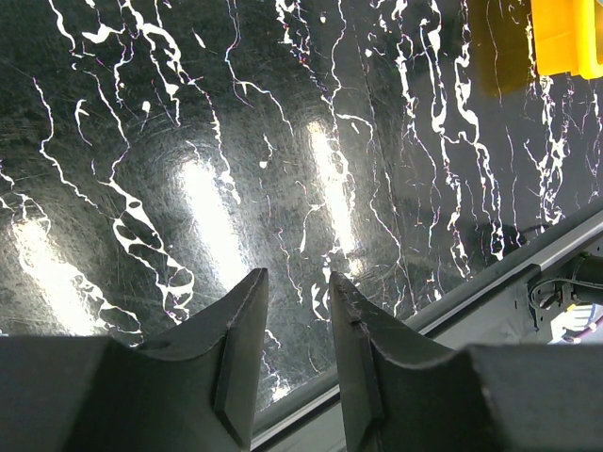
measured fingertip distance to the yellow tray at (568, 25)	41.4cm.
